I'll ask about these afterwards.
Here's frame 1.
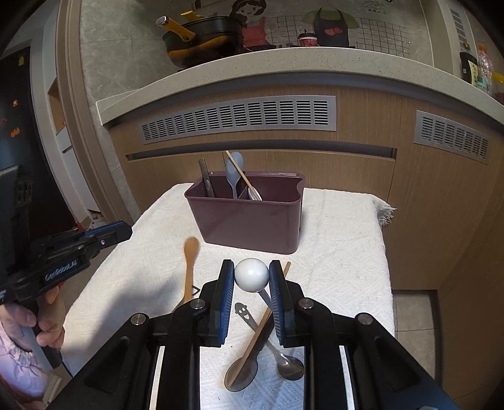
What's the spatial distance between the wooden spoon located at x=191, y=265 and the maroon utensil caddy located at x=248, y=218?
approximately 0.136 metres
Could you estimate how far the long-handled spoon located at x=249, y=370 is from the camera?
approximately 0.164 metres
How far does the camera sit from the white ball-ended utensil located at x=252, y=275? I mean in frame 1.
approximately 0.108 metres
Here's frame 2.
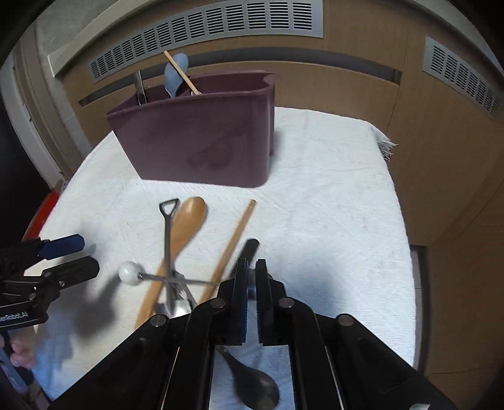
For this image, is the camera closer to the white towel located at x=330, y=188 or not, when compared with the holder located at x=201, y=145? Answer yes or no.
no
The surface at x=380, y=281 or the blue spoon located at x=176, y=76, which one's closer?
the surface at x=380, y=281
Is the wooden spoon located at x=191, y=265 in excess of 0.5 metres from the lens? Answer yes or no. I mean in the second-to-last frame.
no
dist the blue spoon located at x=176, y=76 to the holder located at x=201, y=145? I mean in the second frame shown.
approximately 0.106 metres
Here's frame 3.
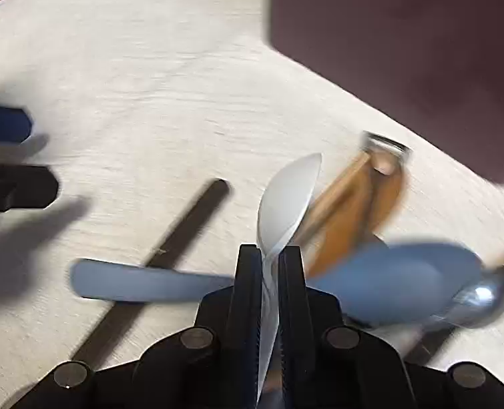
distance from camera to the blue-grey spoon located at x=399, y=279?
approximately 0.147 metres
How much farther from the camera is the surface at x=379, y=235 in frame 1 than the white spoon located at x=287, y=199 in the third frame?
0.177 metres
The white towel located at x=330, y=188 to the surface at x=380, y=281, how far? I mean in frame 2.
approximately 0.109 metres
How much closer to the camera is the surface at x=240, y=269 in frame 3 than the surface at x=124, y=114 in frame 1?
0.406 metres
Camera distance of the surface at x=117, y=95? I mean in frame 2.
approximately 0.360 metres
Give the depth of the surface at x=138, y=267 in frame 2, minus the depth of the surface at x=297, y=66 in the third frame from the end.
-0.163 metres
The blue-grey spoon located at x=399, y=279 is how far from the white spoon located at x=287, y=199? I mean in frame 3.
approximately 0.054 metres
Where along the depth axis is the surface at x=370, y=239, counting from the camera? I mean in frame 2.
approximately 0.158 metres
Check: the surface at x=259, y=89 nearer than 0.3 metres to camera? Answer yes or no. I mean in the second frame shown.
yes
